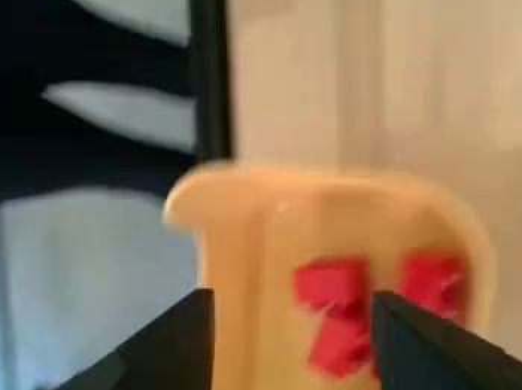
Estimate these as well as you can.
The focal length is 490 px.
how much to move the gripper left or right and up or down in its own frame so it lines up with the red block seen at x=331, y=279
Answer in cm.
3.0cm to the right / 5.3cm down
